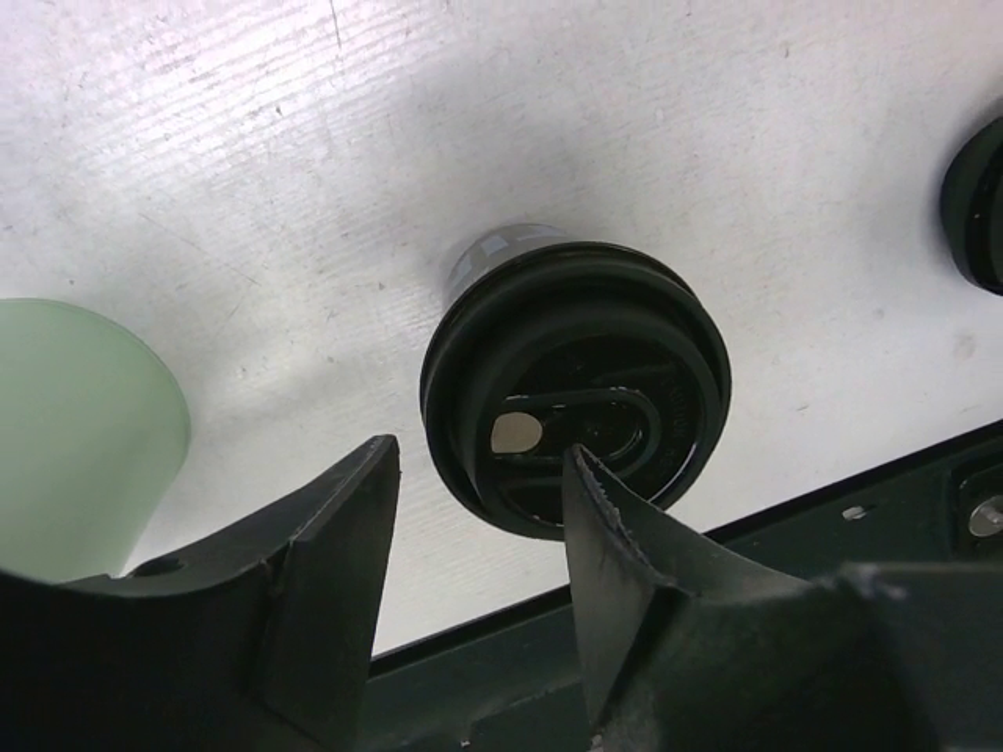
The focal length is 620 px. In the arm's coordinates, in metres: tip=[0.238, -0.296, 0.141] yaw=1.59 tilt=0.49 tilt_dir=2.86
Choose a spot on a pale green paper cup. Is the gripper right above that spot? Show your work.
Pale green paper cup: at (96, 430)
Where the gripper would land: (473, 434)
Error right in the image ≈ -0.123 m
Error up in the image ≈ -0.023 m
Image right, in the arm's axes = (cos(yaw), sin(yaw)) = (cos(1.59), sin(1.59)) = (-0.019, 1.000)
Image up, in the arm's axes = (-sin(yaw), cos(yaw)) = (-1.000, -0.019)
Move = error right * image right + error up * image up = -0.123 * (-0.019, 1.000) + (-0.023) * (-1.000, -0.019) = (0.025, -0.123) m
New position = tip + move = (0.238, -0.296) + (0.025, -0.123) = (0.263, -0.419) m
Distance to move = sqrt(0.025^2 + (-0.123)^2) = 0.126 m
Lined up (within 0.02 m)? 0.126 >= 0.02, so no
